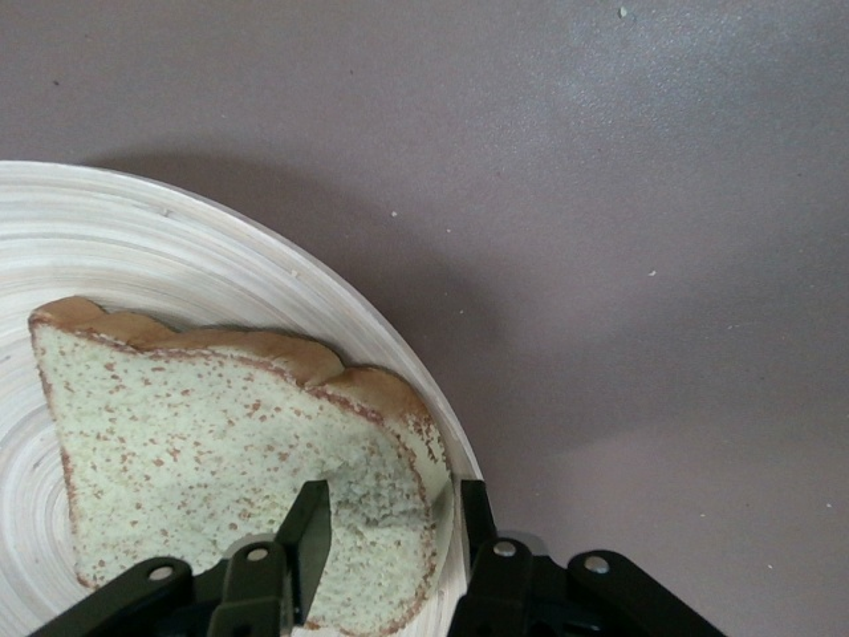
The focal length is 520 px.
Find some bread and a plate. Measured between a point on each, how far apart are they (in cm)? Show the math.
Bread: pixel (195, 431), depth ≈ 16.0 cm
Plate: pixel (120, 239), depth ≈ 15.8 cm
Difference across the image ≈ 6.4 cm
Depth difference = 16.0 − 15.8 = 0.2 cm
Distance = √(difference across the image² + depth difference²) = √(6.4² + 0.2²) = 6.4 cm
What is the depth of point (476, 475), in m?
0.163
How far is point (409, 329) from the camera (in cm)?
18.9
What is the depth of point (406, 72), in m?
0.170
